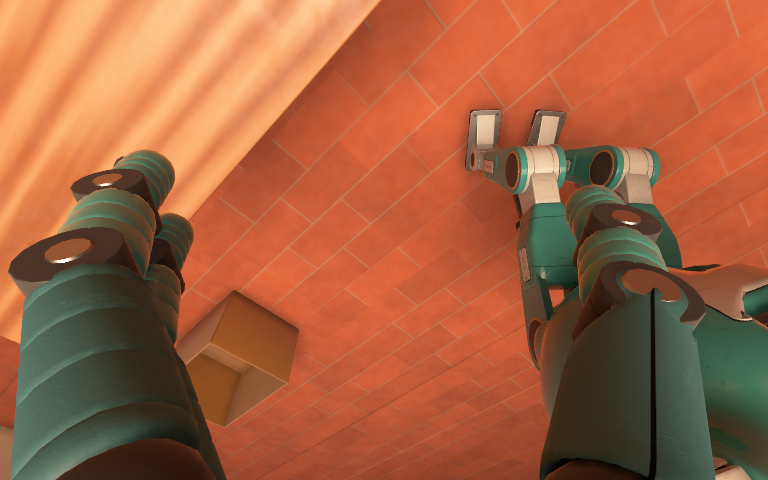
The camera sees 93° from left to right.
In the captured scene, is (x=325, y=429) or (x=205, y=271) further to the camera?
(x=325, y=429)

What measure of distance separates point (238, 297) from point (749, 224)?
6.729 ft

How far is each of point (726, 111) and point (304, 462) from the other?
2.73 metres

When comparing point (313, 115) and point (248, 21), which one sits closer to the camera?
point (248, 21)

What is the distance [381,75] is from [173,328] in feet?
3.64

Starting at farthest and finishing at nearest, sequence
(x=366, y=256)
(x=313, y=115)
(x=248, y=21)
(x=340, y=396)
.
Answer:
(x=340, y=396) → (x=366, y=256) → (x=313, y=115) → (x=248, y=21)

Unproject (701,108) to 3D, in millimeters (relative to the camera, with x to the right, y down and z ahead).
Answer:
(1012, -419, 1163)

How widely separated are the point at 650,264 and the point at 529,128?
122.5 cm

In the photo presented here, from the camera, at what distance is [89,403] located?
0.04 metres

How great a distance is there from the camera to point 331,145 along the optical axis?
1.19 m

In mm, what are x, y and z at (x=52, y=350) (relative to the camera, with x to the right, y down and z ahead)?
(-45, 15, 49)

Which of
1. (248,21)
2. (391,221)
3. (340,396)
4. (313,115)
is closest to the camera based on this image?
(248,21)

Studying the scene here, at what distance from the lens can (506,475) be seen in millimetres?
2565

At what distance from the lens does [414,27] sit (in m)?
1.01

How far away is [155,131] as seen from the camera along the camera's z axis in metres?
0.36

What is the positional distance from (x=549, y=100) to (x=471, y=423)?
1842 millimetres

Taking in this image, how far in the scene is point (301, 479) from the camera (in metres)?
2.50

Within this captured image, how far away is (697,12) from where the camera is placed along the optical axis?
1013 millimetres

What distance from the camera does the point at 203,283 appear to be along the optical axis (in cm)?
150.0

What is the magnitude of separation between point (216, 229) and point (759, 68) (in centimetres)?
183.8

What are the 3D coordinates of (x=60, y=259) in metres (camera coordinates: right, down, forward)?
(-0.057, 0.003, 0.065)

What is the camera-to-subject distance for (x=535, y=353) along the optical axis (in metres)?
0.69

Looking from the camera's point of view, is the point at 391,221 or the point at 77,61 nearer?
the point at 77,61
